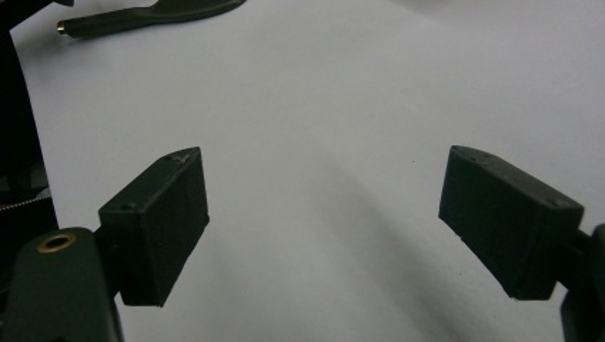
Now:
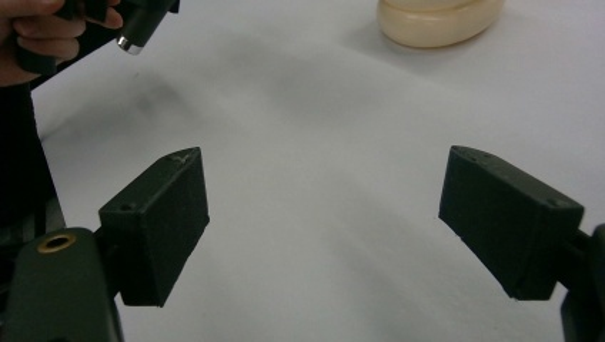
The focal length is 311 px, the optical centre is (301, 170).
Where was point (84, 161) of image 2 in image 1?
[65, 93]
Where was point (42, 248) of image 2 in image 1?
on the gripper
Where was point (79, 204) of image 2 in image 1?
[56, 135]
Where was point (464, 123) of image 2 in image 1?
[461, 62]
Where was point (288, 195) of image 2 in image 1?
[264, 132]
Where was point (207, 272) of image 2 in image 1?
hidden
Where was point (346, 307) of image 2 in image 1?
[307, 244]
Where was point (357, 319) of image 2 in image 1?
[317, 257]
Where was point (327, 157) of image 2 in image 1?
[309, 94]
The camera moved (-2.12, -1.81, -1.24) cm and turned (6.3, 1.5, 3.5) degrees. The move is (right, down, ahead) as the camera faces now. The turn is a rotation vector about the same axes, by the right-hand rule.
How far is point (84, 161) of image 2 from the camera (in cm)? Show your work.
Same point in image 1: (65, 93)
Lens distortion: small
Without the rotation = (65, 93) rotated by (-6.3, -1.5, -3.5) degrees = (53, 142)
Parallax in x = 53 - 84 = -31 px
Pixels from centre = 53 - 301 = -248 px
Depth = (focal length * move right - pixels from centre * move ahead) / parallax = (311 * (-2.12) - (-248) * (-1.24)) / (-31) = (-659.32 - 307.52) / (-31) = -966.84 / (-31) = 31.2 cm
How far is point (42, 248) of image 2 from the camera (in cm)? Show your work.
Same point in image 1: it moves with the camera, so can't triangulate
Estimated depth: about 6.4 cm
